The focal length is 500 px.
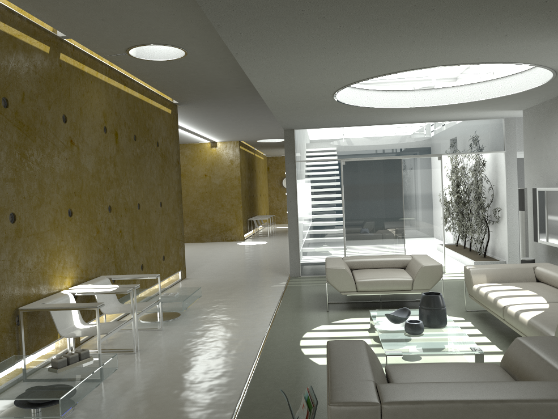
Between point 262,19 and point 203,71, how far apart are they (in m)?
3.96

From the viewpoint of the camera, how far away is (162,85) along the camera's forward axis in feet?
25.7

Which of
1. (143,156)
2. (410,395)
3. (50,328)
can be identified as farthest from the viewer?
(143,156)

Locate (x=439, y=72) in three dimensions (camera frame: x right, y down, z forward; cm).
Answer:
(201, -171, 625)

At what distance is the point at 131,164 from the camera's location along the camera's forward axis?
23.6 ft

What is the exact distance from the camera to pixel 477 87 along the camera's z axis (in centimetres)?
680

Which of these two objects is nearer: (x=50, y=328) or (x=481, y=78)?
(x=50, y=328)

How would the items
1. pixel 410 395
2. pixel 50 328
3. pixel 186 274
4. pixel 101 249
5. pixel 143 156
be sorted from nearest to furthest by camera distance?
pixel 410 395
pixel 50 328
pixel 101 249
pixel 143 156
pixel 186 274

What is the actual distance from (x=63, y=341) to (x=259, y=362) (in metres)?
2.12

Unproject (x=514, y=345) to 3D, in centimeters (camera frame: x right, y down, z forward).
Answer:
(150, 87, 320)

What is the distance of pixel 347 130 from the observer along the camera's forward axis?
9.07 meters

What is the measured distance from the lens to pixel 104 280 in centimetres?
573

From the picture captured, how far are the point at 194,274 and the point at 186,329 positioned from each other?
4.14 m

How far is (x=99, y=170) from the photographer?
20.1 feet

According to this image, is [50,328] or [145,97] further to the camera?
[145,97]

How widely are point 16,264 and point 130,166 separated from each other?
292 centimetres

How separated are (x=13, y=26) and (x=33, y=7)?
0.26 metres

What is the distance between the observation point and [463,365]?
318cm

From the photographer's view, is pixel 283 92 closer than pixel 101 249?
Yes

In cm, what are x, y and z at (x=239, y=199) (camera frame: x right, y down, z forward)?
(-128, -32, 1653)

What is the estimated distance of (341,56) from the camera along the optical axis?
4.29 m

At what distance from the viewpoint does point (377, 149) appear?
29.7ft

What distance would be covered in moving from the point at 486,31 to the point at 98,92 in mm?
4506
